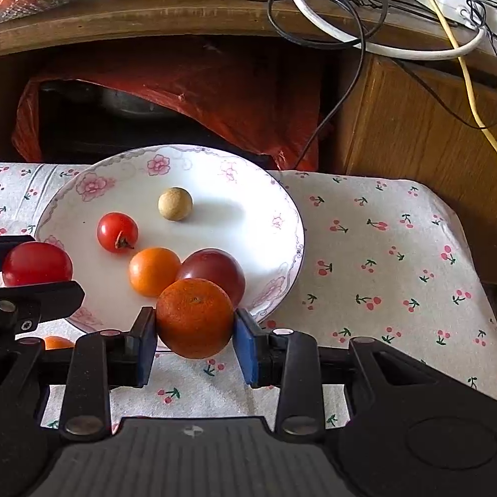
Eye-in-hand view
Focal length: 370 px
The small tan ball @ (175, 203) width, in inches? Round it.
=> 1
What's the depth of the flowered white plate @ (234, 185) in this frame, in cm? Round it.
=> 29
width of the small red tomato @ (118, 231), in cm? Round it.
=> 3
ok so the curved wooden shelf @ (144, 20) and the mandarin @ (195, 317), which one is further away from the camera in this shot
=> curved wooden shelf
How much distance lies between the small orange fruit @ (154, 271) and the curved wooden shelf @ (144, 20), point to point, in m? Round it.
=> 0.19
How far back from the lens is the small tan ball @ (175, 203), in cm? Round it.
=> 27
